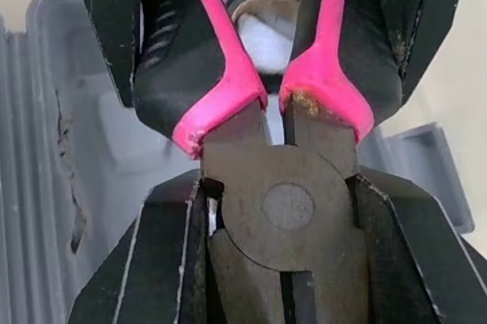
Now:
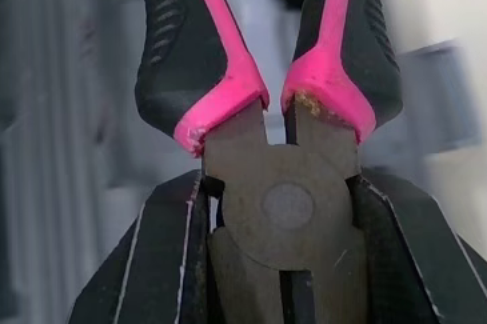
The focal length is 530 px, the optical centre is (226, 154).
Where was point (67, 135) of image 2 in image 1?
[41, 245]
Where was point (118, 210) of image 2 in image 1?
hidden
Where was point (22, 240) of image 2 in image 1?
out of view
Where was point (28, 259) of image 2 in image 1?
out of view
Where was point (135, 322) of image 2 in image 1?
on the gripper
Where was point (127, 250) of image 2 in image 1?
on the gripper
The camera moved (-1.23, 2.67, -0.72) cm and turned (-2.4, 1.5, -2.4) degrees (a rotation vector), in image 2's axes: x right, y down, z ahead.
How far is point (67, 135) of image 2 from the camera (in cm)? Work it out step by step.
Same point in image 1: (41, 245)
Lens distortion: small
Corrected for the turn = (41, 245) rotated by (2.4, -1.5, 2.4) degrees = (23, 215)
Disparity in y = 215 - 135 = 80 px
Pixels from centre = 215 - 154 = 61 px
Depth = (focal length * move down - pixels from centre * move ahead) / disparity = (530 * 2.67 - 61 * (-0.72)) / 80 = (1415.1 - (-43.92)) / 80 = 1459.02 / 80 = 18.2 cm
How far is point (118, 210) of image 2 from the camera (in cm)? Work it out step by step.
Same point in image 1: hidden, so can't triangulate
Estimated depth: about 17.6 cm
